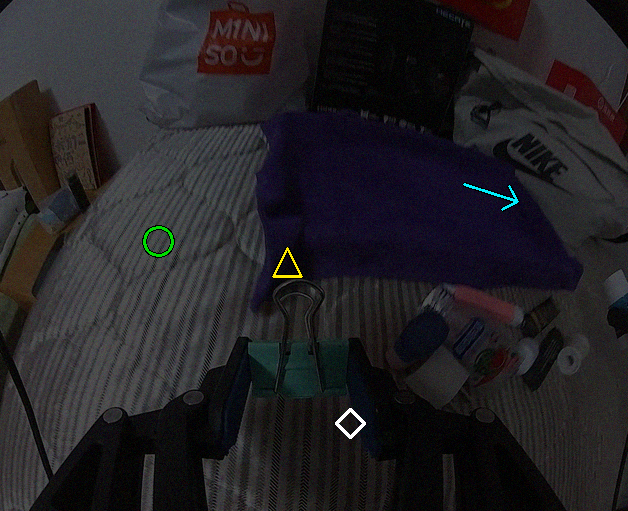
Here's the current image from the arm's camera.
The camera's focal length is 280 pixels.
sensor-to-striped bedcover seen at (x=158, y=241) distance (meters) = 0.200
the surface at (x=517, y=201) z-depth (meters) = 0.298
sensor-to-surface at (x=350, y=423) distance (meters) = 0.134
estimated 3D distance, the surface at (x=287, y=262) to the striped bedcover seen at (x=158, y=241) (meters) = 0.119
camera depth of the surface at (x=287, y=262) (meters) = 0.160
